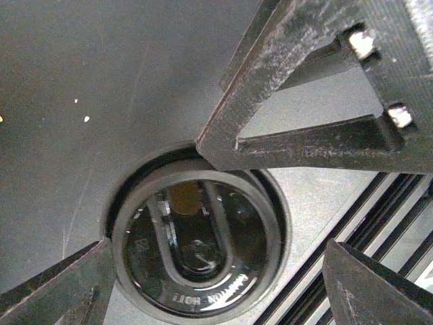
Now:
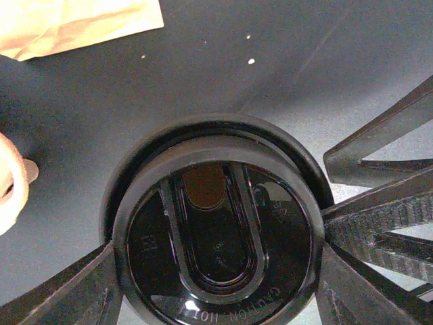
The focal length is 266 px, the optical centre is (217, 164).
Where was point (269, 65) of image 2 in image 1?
[102, 115]
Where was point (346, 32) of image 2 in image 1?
[153, 65]
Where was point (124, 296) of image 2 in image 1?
on the gripper
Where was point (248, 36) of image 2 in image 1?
[76, 100]
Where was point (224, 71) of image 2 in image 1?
[68, 135]
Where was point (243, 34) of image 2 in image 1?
[71, 100]
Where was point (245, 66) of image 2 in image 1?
[84, 124]
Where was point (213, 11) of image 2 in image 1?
[39, 92]
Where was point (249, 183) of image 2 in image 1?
moved
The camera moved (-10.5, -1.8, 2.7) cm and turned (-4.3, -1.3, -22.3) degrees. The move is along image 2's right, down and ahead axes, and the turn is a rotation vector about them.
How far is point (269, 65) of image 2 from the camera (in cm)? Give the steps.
Match in image 1: (102, 115)
Lens distortion: small
With the camera's turn undone = (102, 115) rotated by (4.3, 1.3, 22.3) degrees = (138, 55)
Parallax in x = 138 - 269 = -131 px
Pixels from centre = 138 - 217 = -79 px
Depth = (focal length * move right - pixels from centre * move ahead) / parallax = (266 * (-10.5) - (-79) * 2.7) / (-131) = (-2793 - (-213.3)) / (-131) = -2579.7 / (-131) = 19.7 cm
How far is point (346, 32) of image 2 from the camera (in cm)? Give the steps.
Match in image 1: (153, 65)
Lens distortion: small
With the camera's turn undone = (153, 65) rotated by (4.3, 1.3, 22.3) degrees = (205, 26)
Parallax in x = 205 - 346 = -141 px
Pixels from centre = 205 - 217 = -12 px
Depth = (focal length * move right - pixels from centre * move ahead) / parallax = (266 * (-10.5) - (-12) * 2.7) / (-141) = (-2793 - (-32.4)) / (-141) = -2760.6 / (-141) = 19.6 cm
